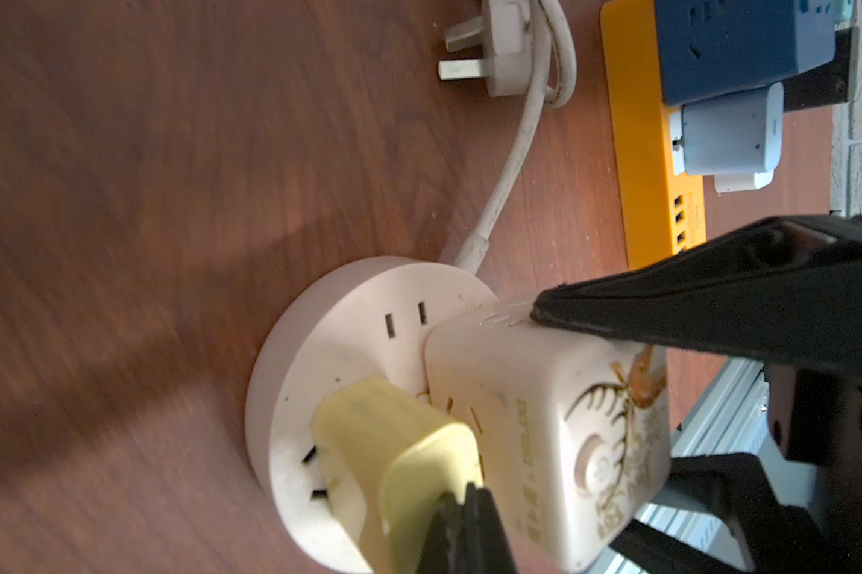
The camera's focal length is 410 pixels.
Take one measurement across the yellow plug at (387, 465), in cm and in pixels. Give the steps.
Real size ≈ 3.7 cm
Edges: (345, 530), (427, 404)
Size in pixels = √((427 - 345)² + (530 - 404)²) = 150 px
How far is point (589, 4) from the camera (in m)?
0.217
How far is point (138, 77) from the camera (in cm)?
10.6
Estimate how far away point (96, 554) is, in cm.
11.1
